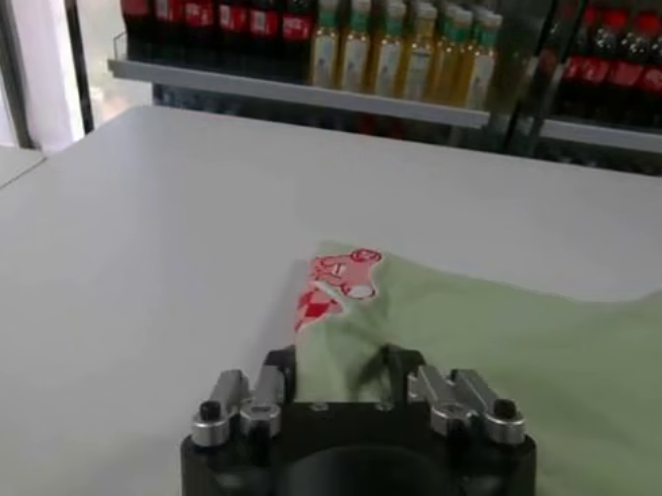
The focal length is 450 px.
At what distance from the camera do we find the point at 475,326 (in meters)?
0.266

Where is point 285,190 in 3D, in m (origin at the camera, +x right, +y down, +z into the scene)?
(-0.041, -0.051, 0.397)

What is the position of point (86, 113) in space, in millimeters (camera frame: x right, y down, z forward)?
(-543, -298, 968)

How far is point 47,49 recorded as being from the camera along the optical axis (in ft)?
5.189

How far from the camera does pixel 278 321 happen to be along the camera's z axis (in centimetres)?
25.6

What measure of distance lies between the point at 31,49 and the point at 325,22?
1263mm

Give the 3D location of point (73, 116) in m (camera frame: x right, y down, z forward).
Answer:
(-1.015, -0.517, 1.712)

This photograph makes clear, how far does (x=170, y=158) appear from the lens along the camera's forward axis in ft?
1.377

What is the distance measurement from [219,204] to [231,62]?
2.529 feet

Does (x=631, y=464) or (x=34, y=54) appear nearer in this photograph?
(x=631, y=464)

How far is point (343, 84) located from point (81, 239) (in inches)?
33.17

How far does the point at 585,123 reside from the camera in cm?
106.9

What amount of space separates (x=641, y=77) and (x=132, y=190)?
114.7cm

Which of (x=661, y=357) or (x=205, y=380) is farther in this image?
(x=661, y=357)

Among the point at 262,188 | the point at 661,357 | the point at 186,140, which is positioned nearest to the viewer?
the point at 661,357

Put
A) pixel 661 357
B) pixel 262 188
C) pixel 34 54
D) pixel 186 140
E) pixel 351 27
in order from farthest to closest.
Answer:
pixel 34 54 → pixel 351 27 → pixel 186 140 → pixel 262 188 → pixel 661 357

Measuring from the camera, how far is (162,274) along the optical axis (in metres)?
0.276

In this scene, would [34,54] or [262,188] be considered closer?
[262,188]

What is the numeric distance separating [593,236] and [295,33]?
79.3cm

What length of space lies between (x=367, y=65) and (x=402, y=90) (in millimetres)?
99

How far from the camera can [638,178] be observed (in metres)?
0.555

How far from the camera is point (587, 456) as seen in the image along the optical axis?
7.96 inches

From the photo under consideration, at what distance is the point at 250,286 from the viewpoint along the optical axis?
10.95 inches
